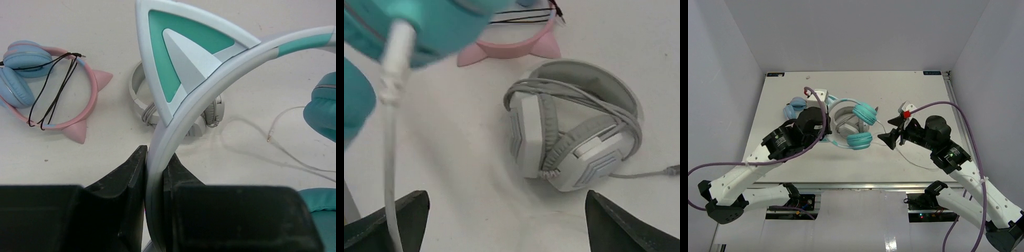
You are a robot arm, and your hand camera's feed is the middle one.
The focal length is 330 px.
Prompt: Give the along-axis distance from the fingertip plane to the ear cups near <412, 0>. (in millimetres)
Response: Something like 17 millimeters.

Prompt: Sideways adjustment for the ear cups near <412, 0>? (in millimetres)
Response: It's 26 millimeters left.

